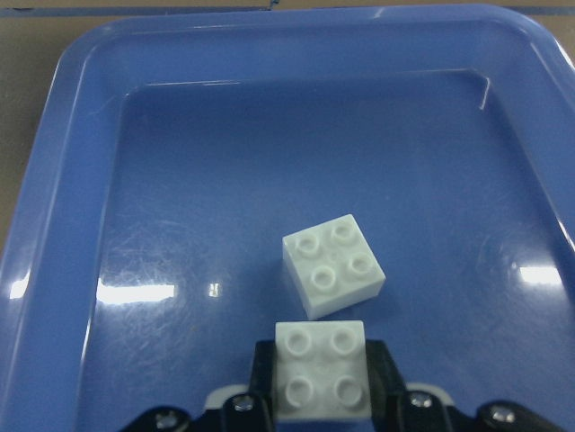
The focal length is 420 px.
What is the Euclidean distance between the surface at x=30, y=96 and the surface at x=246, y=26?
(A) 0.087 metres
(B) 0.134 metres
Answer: B
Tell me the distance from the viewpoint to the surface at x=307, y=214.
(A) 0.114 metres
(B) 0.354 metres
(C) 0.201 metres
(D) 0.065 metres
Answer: C
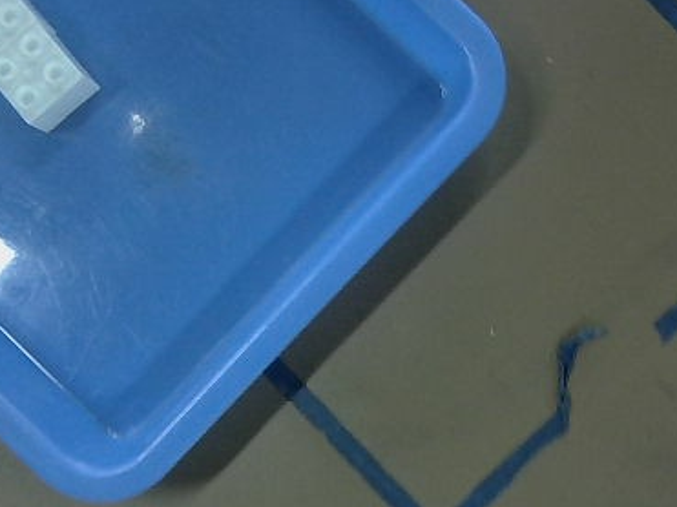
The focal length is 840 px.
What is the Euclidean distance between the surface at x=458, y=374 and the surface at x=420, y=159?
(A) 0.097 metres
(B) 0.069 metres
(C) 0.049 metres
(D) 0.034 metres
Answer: A
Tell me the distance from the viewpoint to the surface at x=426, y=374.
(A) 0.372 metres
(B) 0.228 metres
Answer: A
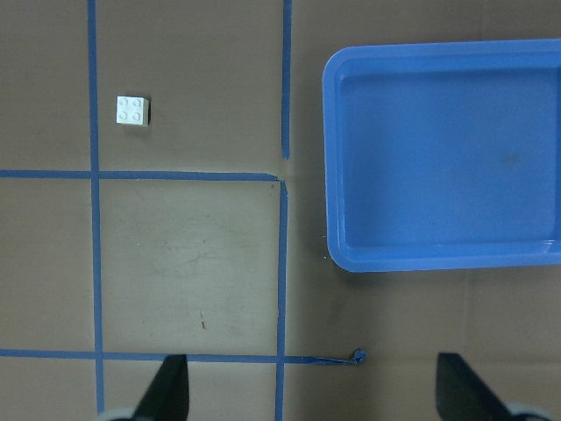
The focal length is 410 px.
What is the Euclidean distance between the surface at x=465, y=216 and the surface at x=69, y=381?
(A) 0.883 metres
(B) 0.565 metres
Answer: B
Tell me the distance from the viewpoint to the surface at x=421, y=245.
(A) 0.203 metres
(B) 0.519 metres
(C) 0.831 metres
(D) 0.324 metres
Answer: B
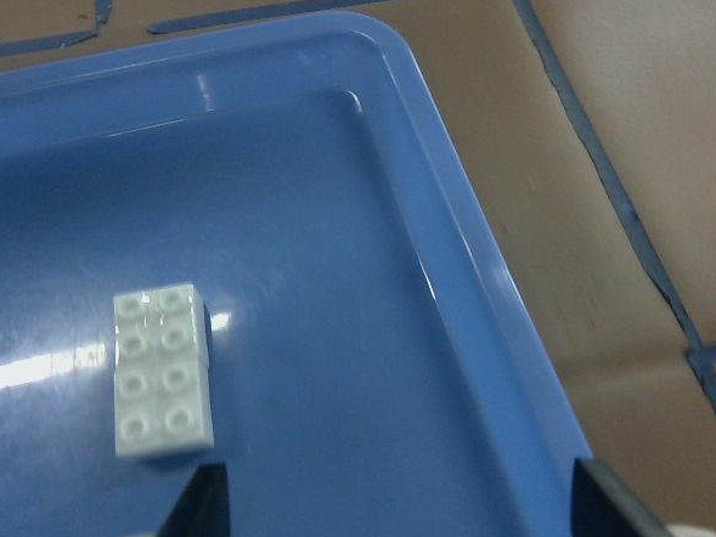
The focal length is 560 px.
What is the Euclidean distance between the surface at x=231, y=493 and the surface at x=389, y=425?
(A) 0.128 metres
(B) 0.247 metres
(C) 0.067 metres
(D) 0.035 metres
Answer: C
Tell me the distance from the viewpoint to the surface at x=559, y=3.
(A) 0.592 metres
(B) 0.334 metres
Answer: B
